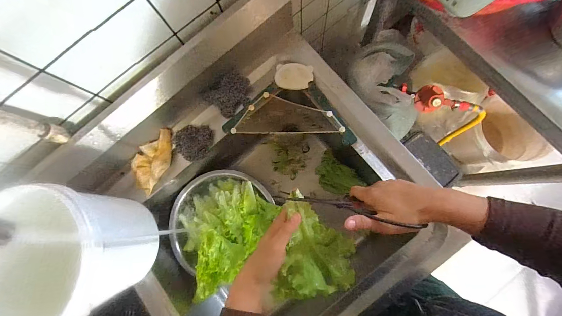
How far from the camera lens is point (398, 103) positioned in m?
0.617

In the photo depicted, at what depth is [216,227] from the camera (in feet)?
2.177

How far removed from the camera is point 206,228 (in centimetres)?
64.3

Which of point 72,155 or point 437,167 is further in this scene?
point 437,167

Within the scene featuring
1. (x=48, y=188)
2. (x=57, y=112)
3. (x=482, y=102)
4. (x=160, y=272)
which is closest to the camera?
(x=48, y=188)

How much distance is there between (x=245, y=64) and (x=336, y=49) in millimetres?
539

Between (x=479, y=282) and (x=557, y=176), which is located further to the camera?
(x=479, y=282)

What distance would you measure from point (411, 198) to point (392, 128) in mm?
471

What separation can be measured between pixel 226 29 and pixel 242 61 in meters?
0.083

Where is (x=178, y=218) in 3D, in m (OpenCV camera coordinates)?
(-0.271, 0.159, 0.683)

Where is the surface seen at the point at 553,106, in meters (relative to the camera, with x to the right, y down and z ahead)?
(0.546, -0.104, 0.519)

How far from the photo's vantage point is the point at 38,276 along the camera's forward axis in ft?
1.489

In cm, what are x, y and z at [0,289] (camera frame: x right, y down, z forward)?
(-45.7, 21.4, 42.1)

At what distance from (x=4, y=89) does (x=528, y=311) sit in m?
1.860

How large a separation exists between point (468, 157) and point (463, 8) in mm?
889

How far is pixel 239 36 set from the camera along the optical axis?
49.9 cm

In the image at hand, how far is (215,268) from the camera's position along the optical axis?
0.612 m

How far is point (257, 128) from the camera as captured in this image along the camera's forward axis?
0.606 meters

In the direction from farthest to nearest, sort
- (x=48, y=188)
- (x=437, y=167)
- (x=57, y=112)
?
1. (x=437, y=167)
2. (x=57, y=112)
3. (x=48, y=188)

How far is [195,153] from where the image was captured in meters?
0.563

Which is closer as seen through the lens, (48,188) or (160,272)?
(48,188)

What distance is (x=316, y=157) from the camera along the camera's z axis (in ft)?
2.501

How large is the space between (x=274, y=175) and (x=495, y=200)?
548 millimetres
